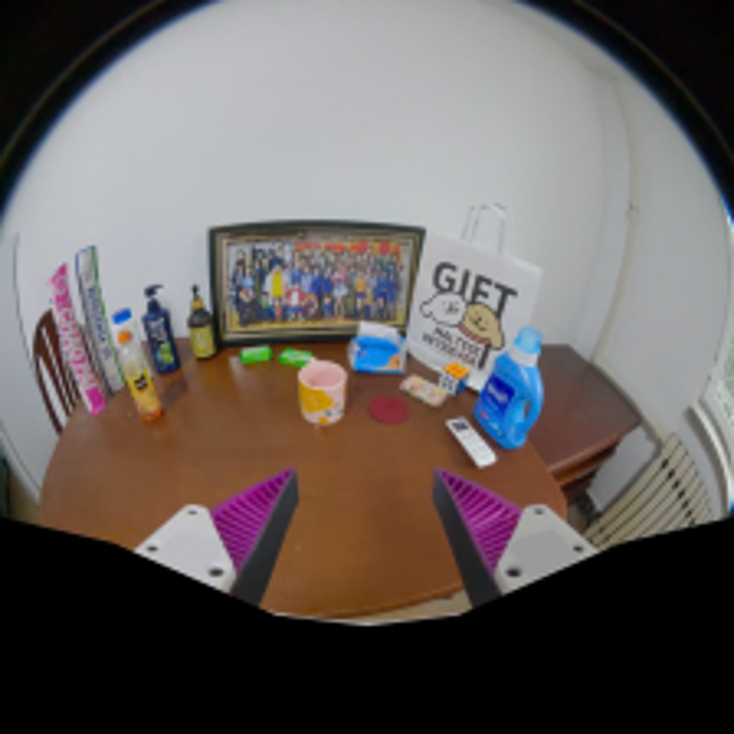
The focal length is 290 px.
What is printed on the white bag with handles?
It has the word GIFT in large dark letters above two cartoon animals, with more text below.
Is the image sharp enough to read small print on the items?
No, the image is low in resolution and a bit blurry, so small print can't be read.
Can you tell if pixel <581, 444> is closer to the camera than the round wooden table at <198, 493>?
no
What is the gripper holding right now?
Nothing, its jaws are empty.
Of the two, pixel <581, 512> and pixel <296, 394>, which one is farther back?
pixel <581, 512>
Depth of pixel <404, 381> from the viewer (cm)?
69.6 centimeters
